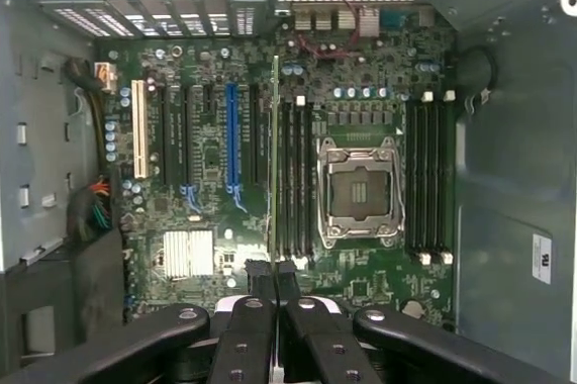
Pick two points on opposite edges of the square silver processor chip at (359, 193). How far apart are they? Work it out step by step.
True size: about 8.2 cm
Opposite edges: (358, 149), (361, 237)
Size in the image = sqrt((361 - 358)^2 + (237 - 149)^2) = 88 px
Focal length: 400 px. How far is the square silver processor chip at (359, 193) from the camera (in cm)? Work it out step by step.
Depth = focal length * true size / size in the image = 400 * 8.2 / 88 = 37.3 cm
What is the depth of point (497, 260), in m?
0.311
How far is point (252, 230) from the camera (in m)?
0.368
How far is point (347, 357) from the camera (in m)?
0.079
